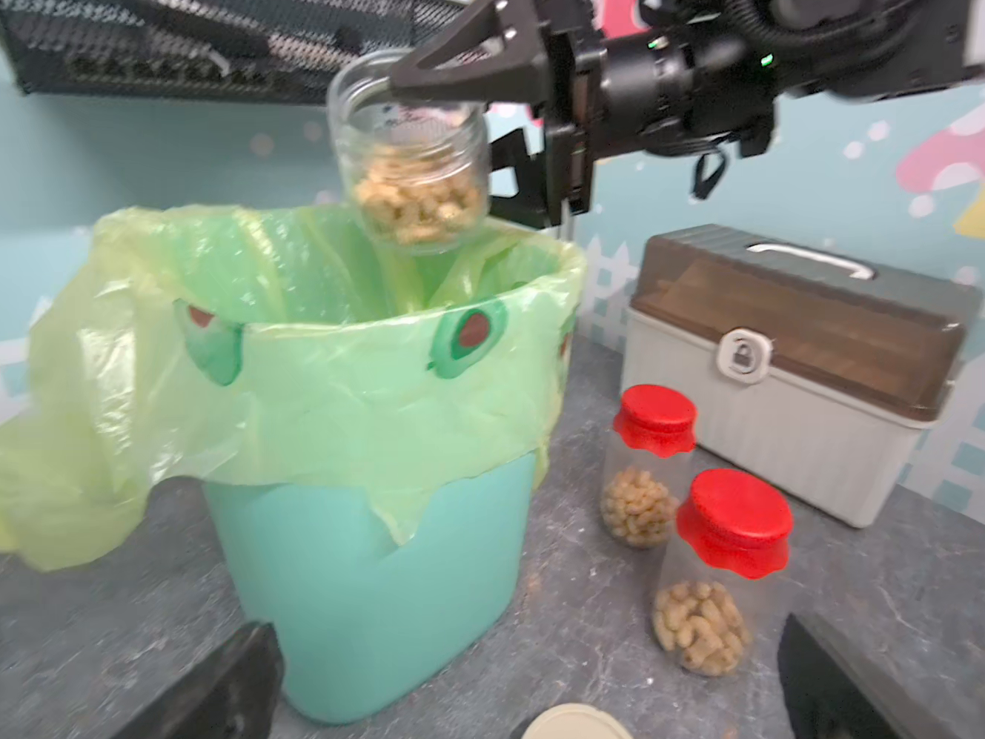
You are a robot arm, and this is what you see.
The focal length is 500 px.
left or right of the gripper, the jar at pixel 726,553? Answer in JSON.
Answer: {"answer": "right"}
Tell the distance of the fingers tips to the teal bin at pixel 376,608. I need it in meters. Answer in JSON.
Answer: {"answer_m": 0.201}
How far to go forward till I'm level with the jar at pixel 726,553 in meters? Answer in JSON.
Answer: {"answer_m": 0.168}
